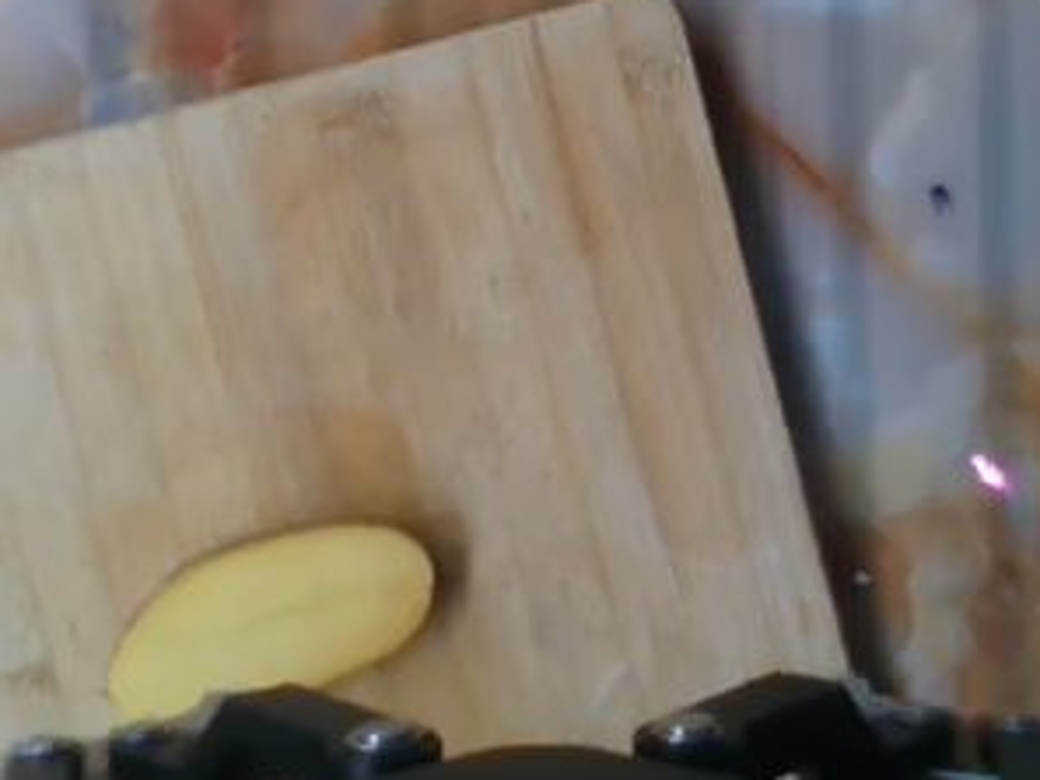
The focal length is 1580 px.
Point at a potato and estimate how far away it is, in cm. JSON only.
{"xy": [295, 606], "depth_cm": 39.3}
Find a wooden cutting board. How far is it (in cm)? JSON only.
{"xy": [351, 295], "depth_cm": 40.7}
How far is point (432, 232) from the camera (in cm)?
40.7
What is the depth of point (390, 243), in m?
0.407
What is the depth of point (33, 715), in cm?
40.3
